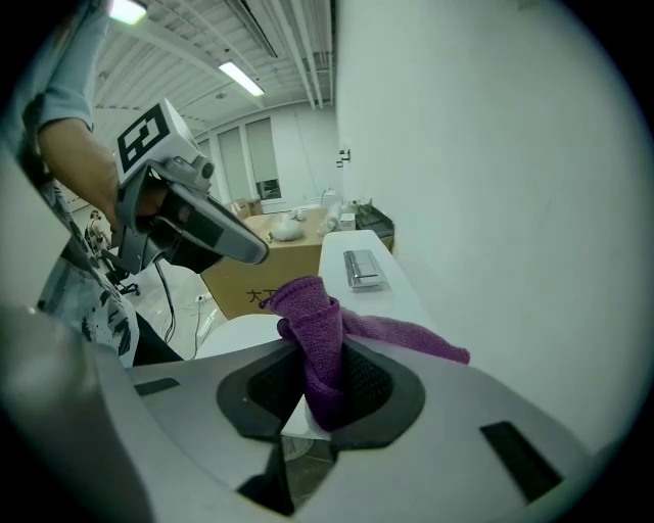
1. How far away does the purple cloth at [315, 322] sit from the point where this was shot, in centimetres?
8.8 centimetres
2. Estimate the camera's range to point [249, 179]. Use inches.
142.0 inches
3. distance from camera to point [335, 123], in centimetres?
287.2 centimetres
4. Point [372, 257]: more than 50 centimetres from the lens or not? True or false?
False
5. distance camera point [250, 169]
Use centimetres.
349.1 centimetres
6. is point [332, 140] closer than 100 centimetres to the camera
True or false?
False
